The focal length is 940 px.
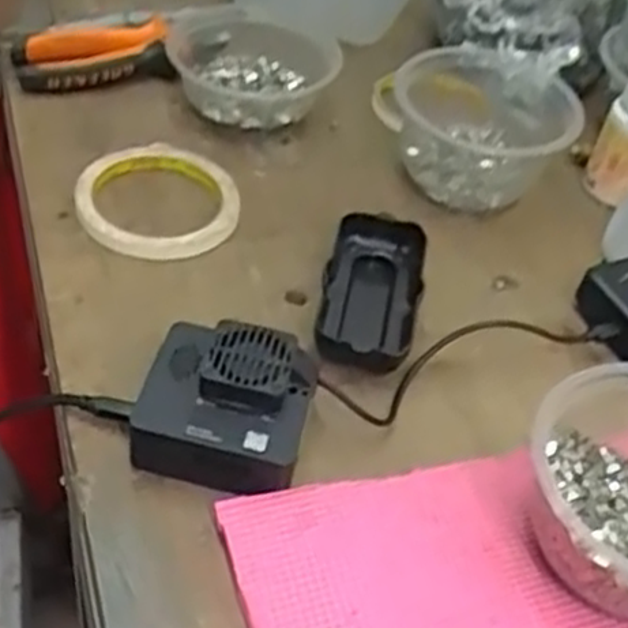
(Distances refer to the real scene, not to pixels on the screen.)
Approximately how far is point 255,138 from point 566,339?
242 millimetres

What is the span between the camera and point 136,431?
42.6 cm

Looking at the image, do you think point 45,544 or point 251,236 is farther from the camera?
point 45,544

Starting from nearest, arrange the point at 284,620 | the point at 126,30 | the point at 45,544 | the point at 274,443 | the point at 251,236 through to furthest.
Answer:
the point at 284,620 → the point at 274,443 → the point at 251,236 → the point at 126,30 → the point at 45,544

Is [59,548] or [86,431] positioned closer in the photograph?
[86,431]

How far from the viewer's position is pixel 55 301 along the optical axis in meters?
0.498

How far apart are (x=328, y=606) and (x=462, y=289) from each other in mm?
227

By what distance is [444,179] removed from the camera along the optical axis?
61.8 centimetres

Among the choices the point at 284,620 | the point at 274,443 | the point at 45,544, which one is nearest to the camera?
the point at 284,620

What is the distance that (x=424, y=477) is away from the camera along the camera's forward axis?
450 mm

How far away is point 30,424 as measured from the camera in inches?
37.17

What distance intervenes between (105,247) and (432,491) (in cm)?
23.1

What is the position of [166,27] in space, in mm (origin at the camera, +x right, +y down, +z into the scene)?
(-103, -199, 668)

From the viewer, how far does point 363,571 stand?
40.6 cm

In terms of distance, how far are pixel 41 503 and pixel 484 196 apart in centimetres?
66.3

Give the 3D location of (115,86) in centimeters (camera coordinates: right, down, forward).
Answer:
(-13.6, -15.5, 64.7)

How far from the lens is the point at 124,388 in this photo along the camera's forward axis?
1.488 ft

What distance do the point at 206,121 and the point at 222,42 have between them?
0.249ft

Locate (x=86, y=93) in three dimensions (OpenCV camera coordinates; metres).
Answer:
(-0.153, -0.148, 0.638)

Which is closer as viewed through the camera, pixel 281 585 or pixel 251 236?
pixel 281 585

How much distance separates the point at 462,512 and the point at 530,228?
225mm

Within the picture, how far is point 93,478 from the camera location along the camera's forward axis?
42.9 centimetres

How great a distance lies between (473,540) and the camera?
1.408 ft
